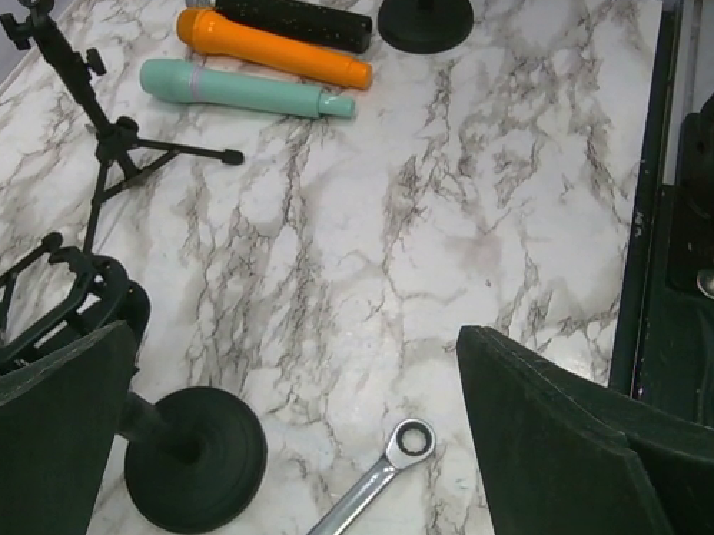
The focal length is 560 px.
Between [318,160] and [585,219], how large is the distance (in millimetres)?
260

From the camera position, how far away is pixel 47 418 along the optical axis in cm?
9.8

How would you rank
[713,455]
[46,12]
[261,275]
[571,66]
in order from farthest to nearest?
[571,66], [261,275], [46,12], [713,455]

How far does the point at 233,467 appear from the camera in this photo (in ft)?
1.357

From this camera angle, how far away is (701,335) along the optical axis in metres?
0.462

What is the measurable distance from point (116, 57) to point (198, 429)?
481mm

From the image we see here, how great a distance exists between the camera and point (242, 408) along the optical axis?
0.439m

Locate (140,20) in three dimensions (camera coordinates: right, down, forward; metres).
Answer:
(-0.275, -0.314, 0.695)

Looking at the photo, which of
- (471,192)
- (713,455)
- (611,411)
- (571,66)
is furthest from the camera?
(571,66)

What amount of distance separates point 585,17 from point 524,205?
0.908ft

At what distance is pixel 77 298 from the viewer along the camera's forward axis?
11.42 inches

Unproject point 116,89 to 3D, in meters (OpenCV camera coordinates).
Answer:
(-0.281, -0.208, 0.636)

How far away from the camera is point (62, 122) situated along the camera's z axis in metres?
0.617

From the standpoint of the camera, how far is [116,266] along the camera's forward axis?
1.066 feet

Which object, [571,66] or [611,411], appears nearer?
[611,411]

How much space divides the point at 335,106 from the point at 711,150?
13.06 inches

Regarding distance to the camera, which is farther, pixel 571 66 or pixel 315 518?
pixel 571 66

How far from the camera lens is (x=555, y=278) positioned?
494 millimetres

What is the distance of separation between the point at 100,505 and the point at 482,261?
37.3 centimetres

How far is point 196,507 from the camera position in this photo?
40.1cm

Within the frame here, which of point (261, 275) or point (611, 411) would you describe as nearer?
point (611, 411)

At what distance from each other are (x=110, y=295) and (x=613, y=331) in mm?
385

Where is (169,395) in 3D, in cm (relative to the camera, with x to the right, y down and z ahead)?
(-15.3, 10.4, 44.6)
